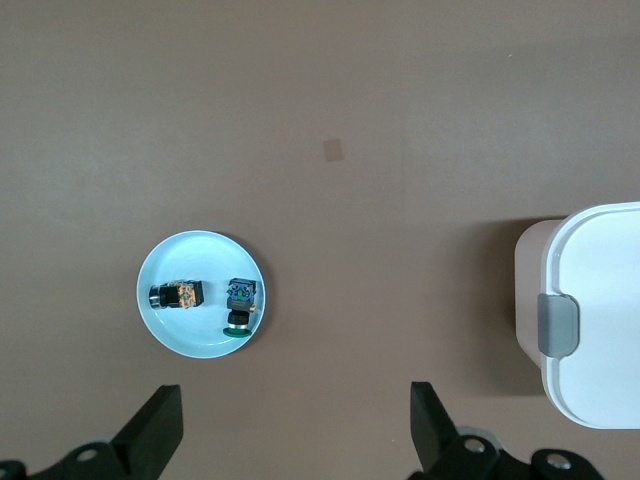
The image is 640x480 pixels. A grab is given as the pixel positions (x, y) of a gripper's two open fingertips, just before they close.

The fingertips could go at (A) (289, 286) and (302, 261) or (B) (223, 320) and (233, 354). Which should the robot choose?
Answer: B

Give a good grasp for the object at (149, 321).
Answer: [[218, 301], [278, 311]]

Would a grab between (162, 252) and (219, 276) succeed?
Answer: No

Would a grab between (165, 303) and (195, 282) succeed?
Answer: No

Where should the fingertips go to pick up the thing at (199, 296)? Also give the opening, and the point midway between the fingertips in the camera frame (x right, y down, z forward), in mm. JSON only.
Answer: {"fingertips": [[177, 274], [182, 311]], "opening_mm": 55, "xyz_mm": [-206, 70, 555]}

